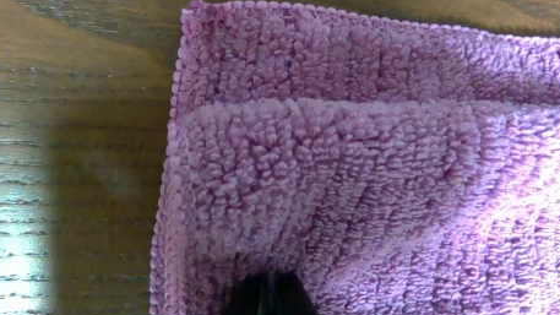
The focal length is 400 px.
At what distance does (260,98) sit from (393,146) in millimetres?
32

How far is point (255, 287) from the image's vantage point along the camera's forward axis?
0.273 feet

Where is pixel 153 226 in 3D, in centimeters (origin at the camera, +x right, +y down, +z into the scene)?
(-2.8, 1.5, 8.8)

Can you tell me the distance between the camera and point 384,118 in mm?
89

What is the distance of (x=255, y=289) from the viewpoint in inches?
3.23

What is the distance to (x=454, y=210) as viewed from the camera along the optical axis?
0.323 ft

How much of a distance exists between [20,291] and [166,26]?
6.4cm

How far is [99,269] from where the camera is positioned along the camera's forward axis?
0.284 feet

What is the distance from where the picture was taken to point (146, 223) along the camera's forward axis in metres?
0.088

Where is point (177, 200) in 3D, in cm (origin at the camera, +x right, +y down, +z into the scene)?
(-2.1, 0.9, 8.1)

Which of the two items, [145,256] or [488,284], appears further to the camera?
[488,284]

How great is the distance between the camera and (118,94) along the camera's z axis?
0.082 m

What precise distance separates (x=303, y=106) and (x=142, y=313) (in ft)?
0.197

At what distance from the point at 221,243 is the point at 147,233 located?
0.018 m

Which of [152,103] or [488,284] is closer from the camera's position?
[152,103]

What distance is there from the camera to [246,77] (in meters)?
0.087

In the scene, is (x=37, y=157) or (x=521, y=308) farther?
(x=521, y=308)

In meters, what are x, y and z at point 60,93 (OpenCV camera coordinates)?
(-0.044, -0.013, 0.078)

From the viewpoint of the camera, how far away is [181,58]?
0.083m

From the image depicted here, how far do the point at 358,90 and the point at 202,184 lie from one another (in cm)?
4.2
